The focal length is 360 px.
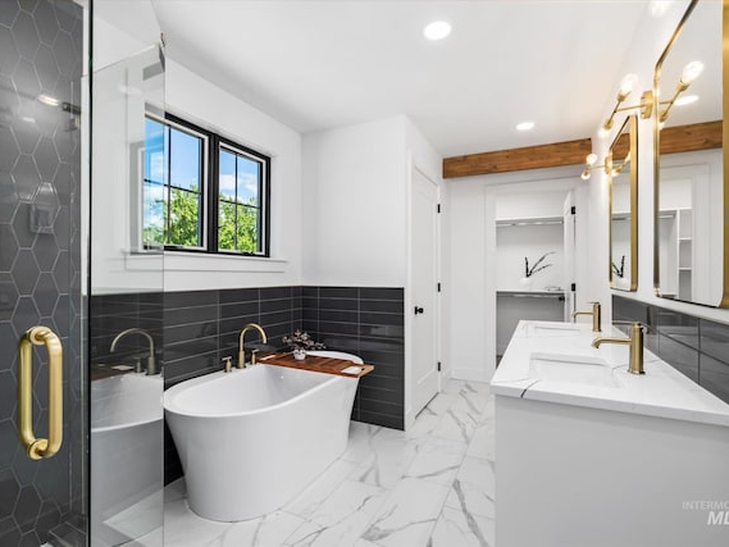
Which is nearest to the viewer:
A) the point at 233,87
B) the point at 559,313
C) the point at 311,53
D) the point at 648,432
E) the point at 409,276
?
the point at 648,432

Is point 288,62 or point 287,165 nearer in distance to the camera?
point 288,62

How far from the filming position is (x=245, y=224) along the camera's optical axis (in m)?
2.85

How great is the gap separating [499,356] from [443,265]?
5.62ft

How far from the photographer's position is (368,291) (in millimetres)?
3008

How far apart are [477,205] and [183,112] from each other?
3.07 metres

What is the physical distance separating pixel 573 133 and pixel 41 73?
3.76 meters

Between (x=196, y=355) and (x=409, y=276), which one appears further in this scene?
(x=409, y=276)

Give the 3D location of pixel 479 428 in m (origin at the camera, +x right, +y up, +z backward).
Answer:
(0.92, -1.24, -2.88)

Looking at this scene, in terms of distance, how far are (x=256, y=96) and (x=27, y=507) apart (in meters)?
2.56

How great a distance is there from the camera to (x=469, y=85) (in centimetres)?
245

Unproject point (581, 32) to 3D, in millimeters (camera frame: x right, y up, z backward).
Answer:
(1134, 1262, -1894)

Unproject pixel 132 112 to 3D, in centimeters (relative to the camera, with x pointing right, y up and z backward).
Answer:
(-78, 54, -121)

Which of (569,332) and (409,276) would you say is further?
(409,276)

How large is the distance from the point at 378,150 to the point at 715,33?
2.13 m

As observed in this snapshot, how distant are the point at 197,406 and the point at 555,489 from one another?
1.82m

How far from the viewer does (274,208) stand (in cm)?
304

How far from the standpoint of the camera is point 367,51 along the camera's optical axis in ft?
6.79

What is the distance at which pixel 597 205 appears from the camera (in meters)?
2.94

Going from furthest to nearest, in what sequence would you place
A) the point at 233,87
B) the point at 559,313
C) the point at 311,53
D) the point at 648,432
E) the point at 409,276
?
the point at 559,313 > the point at 409,276 > the point at 233,87 > the point at 311,53 > the point at 648,432

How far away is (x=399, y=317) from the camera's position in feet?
9.47

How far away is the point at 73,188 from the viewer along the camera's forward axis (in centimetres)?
161

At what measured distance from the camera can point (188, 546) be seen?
163 cm
